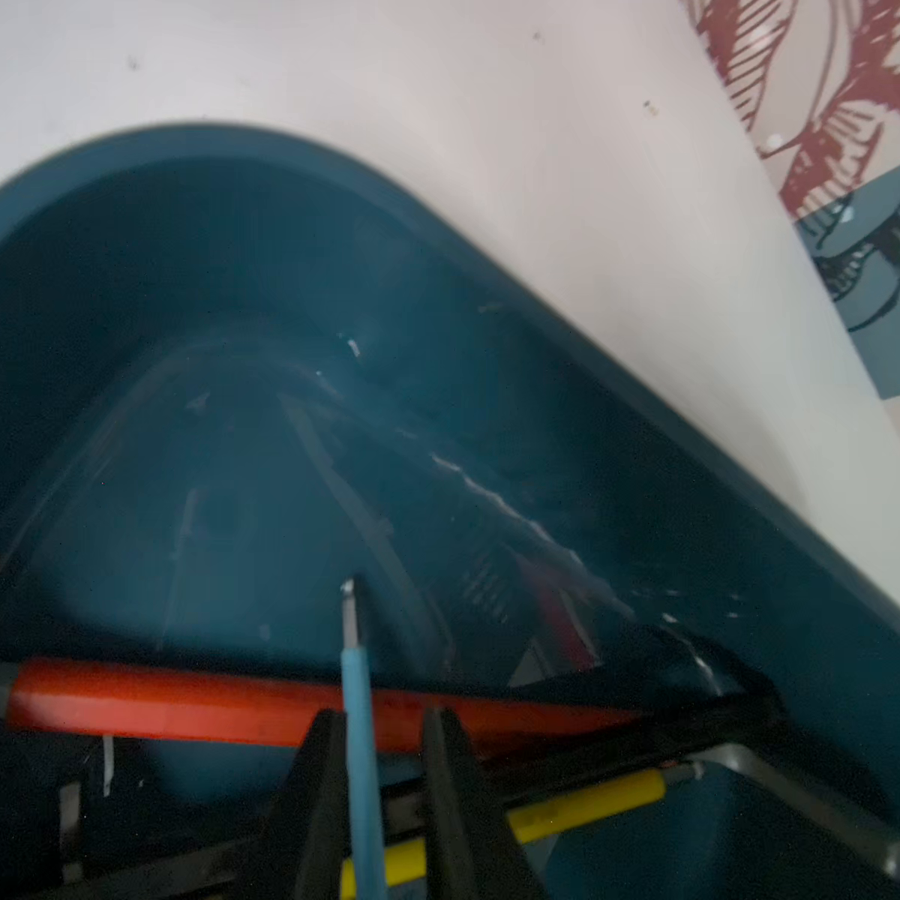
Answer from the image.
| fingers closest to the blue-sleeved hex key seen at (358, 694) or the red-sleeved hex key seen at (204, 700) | blue-sleeved hex key |
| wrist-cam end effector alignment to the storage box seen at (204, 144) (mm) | 27 to the left, then 92 up |
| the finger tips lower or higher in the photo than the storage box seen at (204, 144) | lower |
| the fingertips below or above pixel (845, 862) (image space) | above |
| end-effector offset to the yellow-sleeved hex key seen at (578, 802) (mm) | 52 to the right, then 52 down, then 19 forward |
